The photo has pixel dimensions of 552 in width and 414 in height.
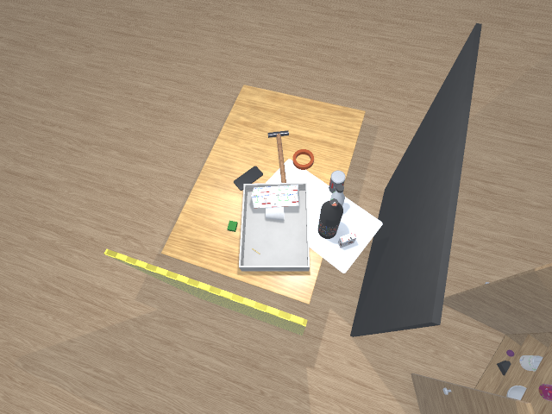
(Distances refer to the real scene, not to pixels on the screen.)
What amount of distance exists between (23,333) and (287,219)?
6.704 ft

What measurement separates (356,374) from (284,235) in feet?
3.578

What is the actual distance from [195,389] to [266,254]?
1.132 metres

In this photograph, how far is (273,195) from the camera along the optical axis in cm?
139.8

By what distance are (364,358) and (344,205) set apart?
3.474ft

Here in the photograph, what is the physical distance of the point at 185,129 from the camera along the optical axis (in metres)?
2.738

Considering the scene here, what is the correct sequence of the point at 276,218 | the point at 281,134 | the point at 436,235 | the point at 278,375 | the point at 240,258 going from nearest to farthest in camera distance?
1. the point at 436,235
2. the point at 240,258
3. the point at 276,218
4. the point at 281,134
5. the point at 278,375

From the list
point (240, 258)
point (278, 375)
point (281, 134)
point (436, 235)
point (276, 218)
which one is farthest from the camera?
point (278, 375)

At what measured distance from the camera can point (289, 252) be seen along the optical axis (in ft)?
4.684

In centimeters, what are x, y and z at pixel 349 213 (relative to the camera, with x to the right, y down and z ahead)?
(34.6, 3.0, 148.6)

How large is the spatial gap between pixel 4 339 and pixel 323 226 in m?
2.331

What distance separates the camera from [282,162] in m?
1.592

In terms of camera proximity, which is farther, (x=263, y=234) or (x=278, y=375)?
(x=278, y=375)

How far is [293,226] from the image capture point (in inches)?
58.10

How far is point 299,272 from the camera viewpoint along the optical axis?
1.392m

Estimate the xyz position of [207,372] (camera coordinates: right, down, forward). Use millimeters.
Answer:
(-428, 1031, 1973)

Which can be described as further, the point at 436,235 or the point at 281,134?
the point at 281,134

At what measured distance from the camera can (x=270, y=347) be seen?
200.6cm

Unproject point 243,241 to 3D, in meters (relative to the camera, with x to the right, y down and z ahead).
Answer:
(-0.146, 0.158, 1.432)

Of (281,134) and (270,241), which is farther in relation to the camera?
(281,134)

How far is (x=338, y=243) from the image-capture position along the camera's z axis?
4.675 feet

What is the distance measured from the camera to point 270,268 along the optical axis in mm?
1357

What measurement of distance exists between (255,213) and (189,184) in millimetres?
1187
